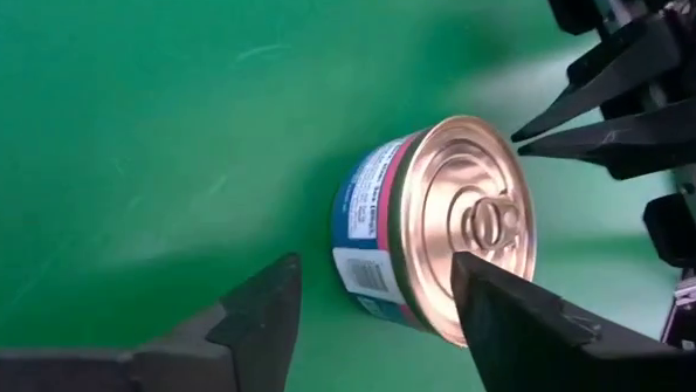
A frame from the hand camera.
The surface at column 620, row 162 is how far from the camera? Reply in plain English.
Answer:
The surface at column 620, row 162 appears at a camera distance of 20.7 centimetres.
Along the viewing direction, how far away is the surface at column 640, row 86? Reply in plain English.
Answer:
From the viewpoint of this photo, the surface at column 640, row 86 is 19.5 centimetres away.
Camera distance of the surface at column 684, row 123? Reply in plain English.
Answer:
The surface at column 684, row 123 is at a depth of 17.4 centimetres.
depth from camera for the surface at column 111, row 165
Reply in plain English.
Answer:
Relative to the camera, the surface at column 111, row 165 sits at a depth of 10.4 centimetres.
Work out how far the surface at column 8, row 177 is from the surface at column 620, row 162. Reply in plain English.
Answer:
Between the surface at column 8, row 177 and the surface at column 620, row 162, the distance is 25.9 centimetres.
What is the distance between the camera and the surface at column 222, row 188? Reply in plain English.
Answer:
The surface at column 222, row 188 sits 12.3 centimetres from the camera.
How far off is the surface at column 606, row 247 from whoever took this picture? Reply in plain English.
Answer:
Measured from the camera, the surface at column 606, row 247 is 33.1 centimetres away.
